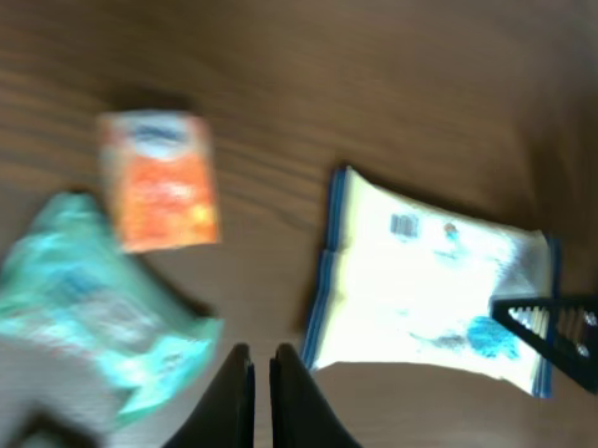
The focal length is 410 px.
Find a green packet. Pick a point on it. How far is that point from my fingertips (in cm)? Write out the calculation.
Where the fingertips would meet: pixel (254, 367), depth ~ 9.5 cm
Green packet: pixel (76, 300), depth ~ 19.8 cm
Forward = object depth - fingertip depth = 19.8 - 9.5 = 10.3 cm
Right of the fingertips ~ -8.8 cm
Down from the fingertips ~ 0.4 cm
Distance = sqrt(forward**2 + right**2 + down**2) = sqrt(10.3**2 + (-8.8)**2 + 0.4**2) = 13.6 cm
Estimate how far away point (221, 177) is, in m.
0.262
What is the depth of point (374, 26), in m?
0.302
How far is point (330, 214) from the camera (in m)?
0.295
